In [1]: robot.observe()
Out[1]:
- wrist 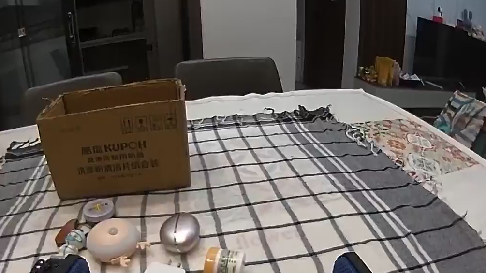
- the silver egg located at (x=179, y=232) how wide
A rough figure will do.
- A gripper closing on the silver egg located at (x=179, y=232) needs an opening of about 51 mm.
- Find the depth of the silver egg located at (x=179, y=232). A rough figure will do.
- The distance from the camera to the silver egg located at (x=179, y=232) is 360 mm.
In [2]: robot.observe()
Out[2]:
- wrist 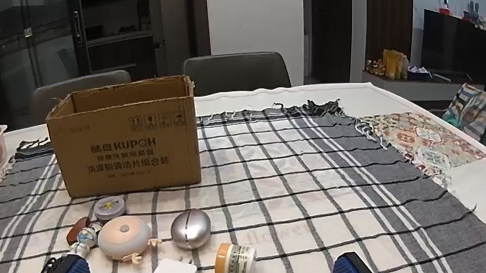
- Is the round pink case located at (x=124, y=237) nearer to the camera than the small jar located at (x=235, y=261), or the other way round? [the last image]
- Between the small jar located at (x=235, y=261) and the round pink case located at (x=124, y=237), the one that comes first in depth is the small jar.
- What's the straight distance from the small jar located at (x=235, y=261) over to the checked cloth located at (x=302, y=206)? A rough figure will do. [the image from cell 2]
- The distance of the small jar located at (x=235, y=261) from the checked cloth located at (x=302, y=206) is about 169 mm.
